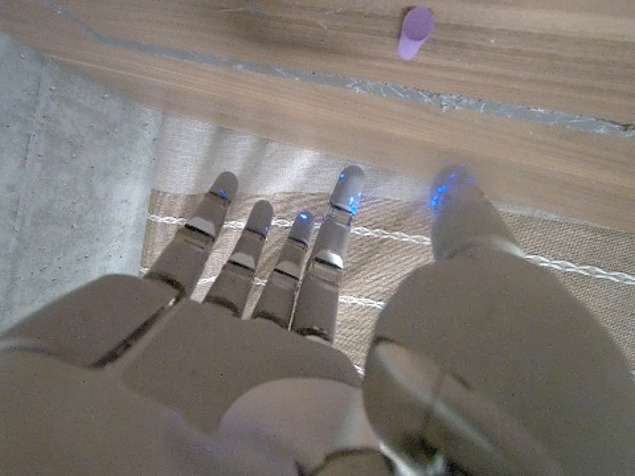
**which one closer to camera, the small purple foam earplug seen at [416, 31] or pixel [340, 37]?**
The small purple foam earplug seen at [416, 31].

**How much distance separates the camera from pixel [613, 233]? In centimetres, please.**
Approximately 41.6 cm.

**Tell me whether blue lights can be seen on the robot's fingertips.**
Yes, there are blue lights on the fingertips.

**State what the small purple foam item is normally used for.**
Blocking out noise in the ear.

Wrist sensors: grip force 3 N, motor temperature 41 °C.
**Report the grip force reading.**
The grip force is 3 N.

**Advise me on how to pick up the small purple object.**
Pinch it gently between two fingertips.

